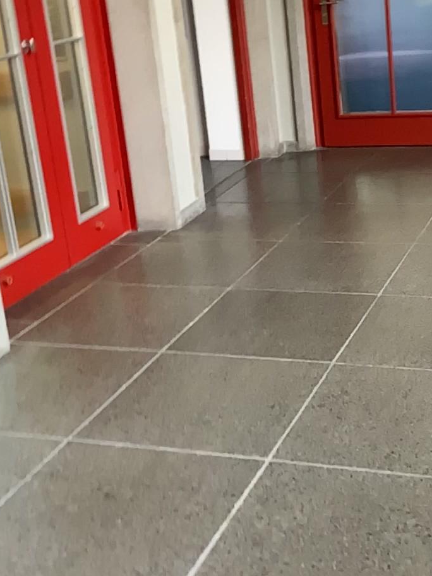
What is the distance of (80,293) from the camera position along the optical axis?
459 cm

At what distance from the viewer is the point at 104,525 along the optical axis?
2829 millimetres

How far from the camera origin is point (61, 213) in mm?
4896

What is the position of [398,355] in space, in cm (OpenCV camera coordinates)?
(66, 24, 363)

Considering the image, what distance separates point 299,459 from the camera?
303 centimetres

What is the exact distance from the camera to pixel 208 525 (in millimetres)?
2763

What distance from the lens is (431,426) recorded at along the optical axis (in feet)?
10.2

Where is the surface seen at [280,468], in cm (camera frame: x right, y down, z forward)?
(19, 53, 299)

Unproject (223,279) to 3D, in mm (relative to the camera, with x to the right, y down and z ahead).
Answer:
(32, -40, 4559)

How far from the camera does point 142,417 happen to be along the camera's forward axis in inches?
135

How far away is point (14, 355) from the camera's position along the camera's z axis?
404 centimetres

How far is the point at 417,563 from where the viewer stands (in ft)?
8.18
